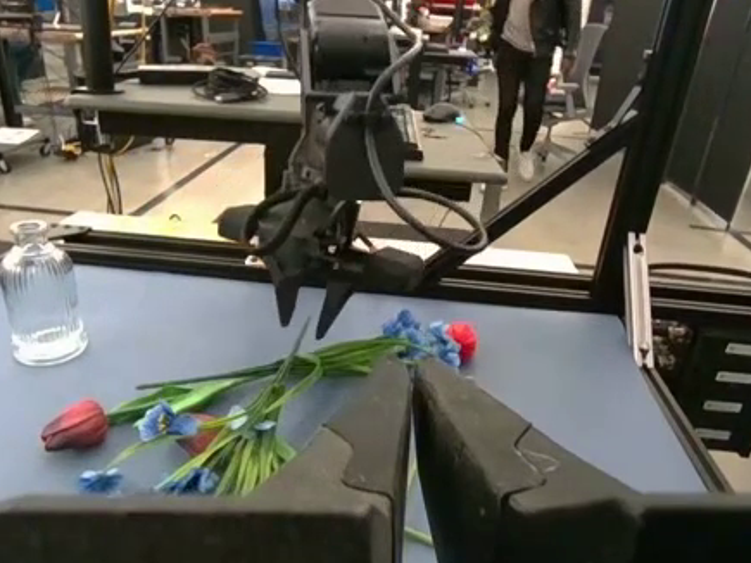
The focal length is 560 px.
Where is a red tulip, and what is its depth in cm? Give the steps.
Location: (76, 429)
Edges: (69, 406), (79, 447)
Span in pixels = sqrt((79 - 69)**2 + (447 - 406)**2) = 42 px
Real span ~ 3.2 cm
Depth = focal length * real span / span in pixels = 560 * 3.2 / 42 = 42.7 cm
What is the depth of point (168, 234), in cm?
78.6
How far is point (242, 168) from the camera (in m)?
3.92
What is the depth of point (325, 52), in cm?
42.3
